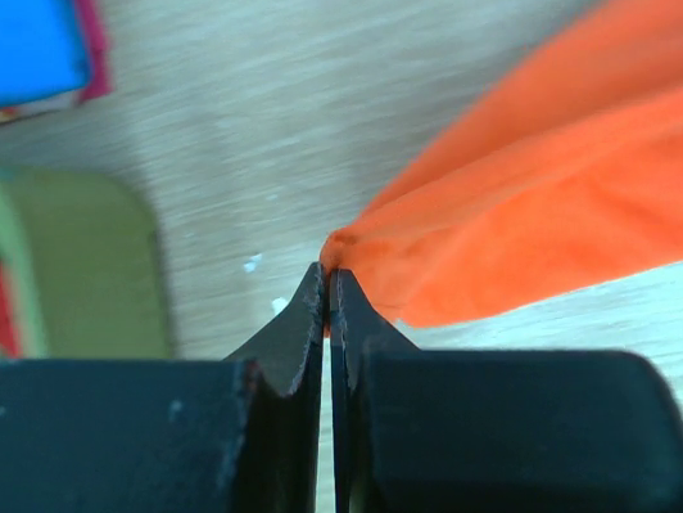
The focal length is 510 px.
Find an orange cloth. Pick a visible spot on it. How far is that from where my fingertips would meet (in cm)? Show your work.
Where the fingertips would meet: pixel (331, 279), depth ≈ 14.9 cm
Orange cloth: pixel (600, 169), depth ≈ 32.2 cm
Forward = object depth - fingertip depth = 32.2 - 14.9 = 17.3 cm
Right of the fingertips ≈ 16.9 cm
Down from the fingertips ≈ -4.9 cm
Total distance = √(forward² + right² + down²) = √(17.3² + 16.9² + (-4.9)²) = 24.7 cm
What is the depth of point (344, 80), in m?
0.387
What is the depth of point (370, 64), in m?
0.382
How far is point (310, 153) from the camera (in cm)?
39.8
